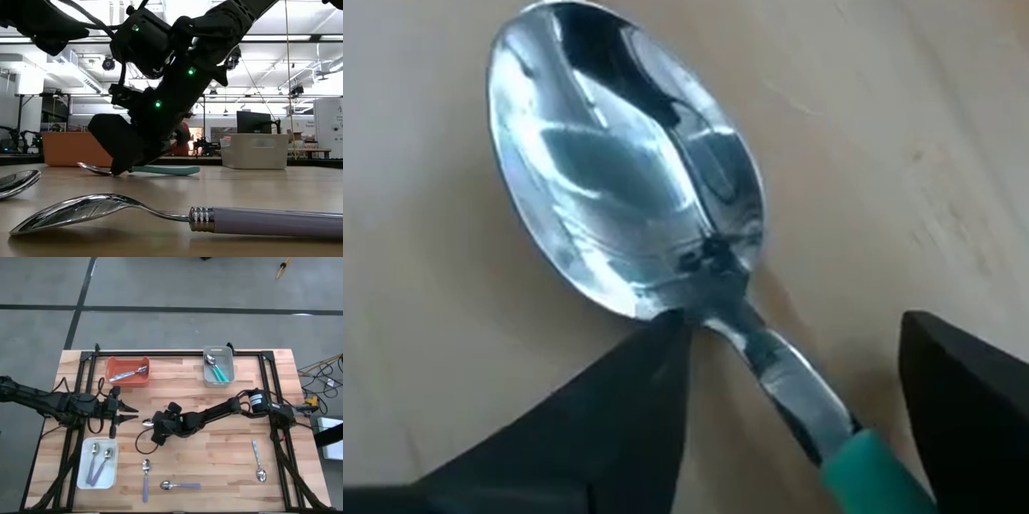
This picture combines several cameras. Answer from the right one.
whats the distance to the teal-handled spoon seen at (623, 157) from the gripper fingers
A rough figure will do. Answer: 43 millimetres
